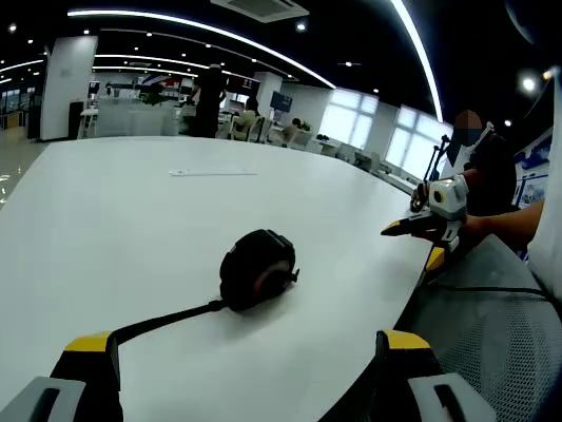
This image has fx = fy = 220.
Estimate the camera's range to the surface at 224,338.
7.6 in.
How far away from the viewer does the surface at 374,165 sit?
153.3 in.
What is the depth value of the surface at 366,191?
37.8 in.
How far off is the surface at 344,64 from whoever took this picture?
173.2 in.
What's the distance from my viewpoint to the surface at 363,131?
226.5 in.
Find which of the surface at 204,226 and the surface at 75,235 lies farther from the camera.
The surface at 204,226.
